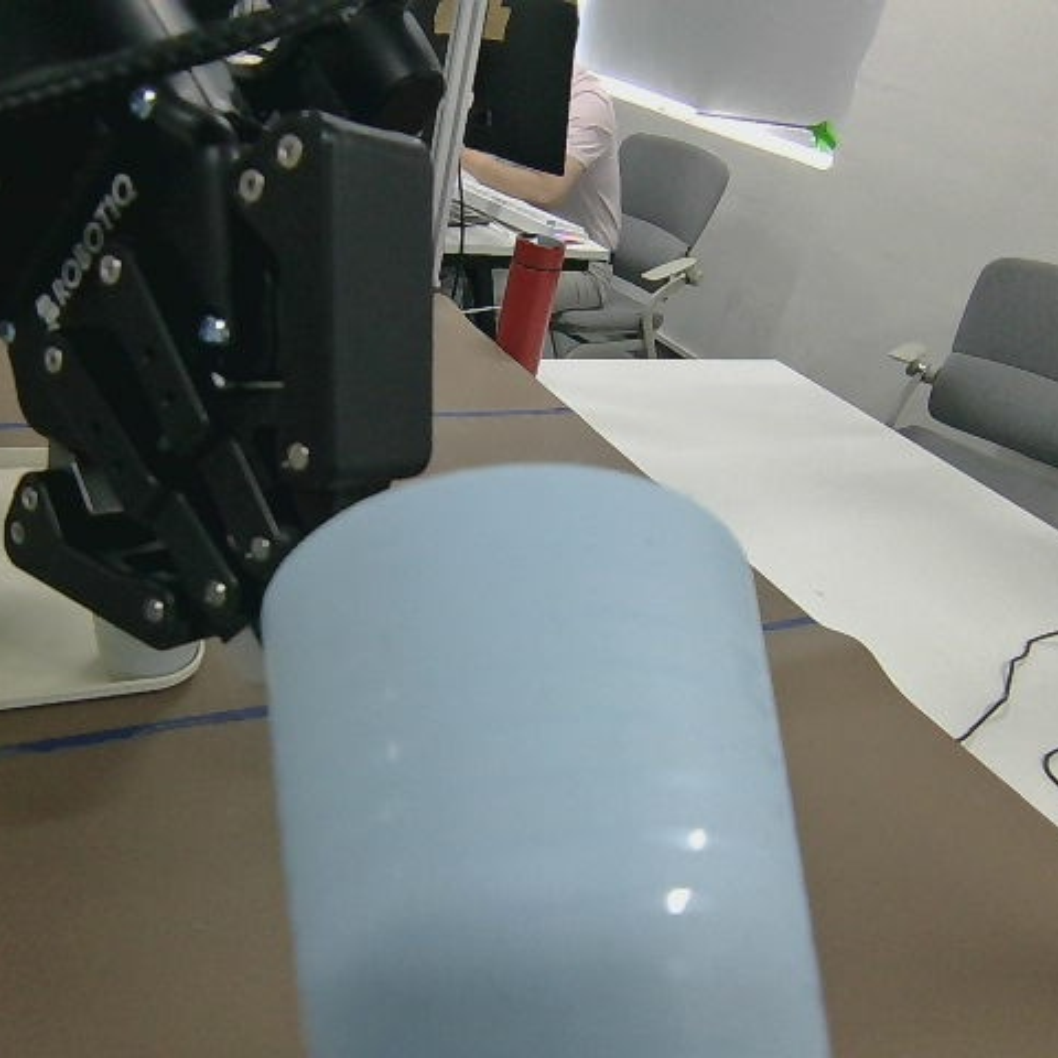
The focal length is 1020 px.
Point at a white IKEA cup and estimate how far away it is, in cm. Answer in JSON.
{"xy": [541, 838], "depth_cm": 12.5}
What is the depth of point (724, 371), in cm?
167.7
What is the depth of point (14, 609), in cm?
66.5
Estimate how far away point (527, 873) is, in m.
0.12
